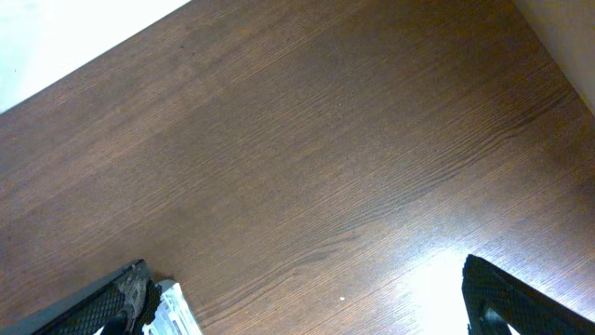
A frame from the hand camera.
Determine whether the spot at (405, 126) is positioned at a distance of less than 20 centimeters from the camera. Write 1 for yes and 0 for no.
0
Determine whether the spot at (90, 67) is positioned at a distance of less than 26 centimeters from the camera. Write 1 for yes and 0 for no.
0
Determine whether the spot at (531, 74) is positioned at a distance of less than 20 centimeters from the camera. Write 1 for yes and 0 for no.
0
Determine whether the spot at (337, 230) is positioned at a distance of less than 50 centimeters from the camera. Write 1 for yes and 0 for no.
1
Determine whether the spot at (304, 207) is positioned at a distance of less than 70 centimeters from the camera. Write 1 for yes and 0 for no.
1
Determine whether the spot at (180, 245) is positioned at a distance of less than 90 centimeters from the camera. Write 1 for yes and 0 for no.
1
